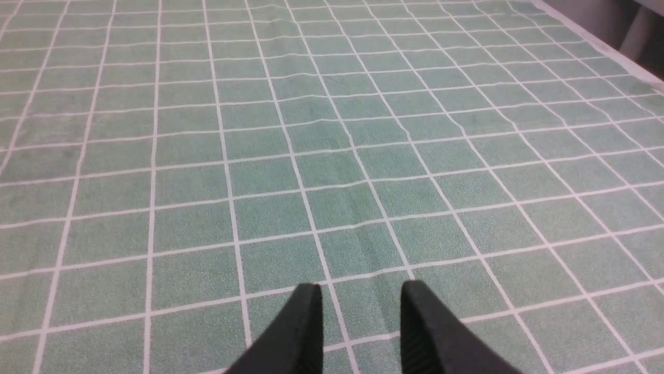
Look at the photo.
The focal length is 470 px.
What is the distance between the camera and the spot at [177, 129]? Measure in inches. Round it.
~14 in

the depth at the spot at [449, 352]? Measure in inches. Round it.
~3 in

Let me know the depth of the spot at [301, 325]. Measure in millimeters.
~92 mm

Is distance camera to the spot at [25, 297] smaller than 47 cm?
Yes

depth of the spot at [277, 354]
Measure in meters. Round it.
~0.08 m

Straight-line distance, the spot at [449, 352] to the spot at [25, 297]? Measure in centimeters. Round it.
~25 cm

